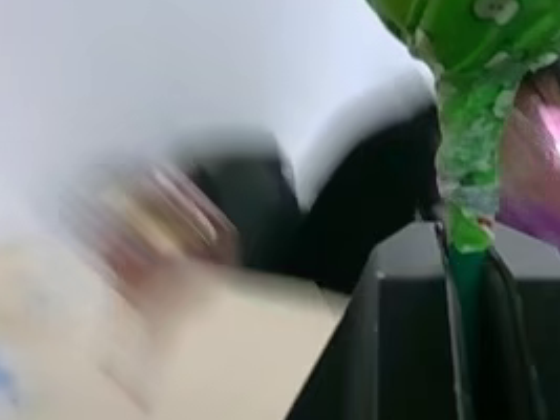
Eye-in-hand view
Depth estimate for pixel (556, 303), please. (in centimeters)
Approx. 7.4 centimeters
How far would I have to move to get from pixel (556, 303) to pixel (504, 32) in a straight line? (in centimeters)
Approx. 3.0 centimeters
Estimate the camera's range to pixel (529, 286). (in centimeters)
Approx. 7.5 centimeters
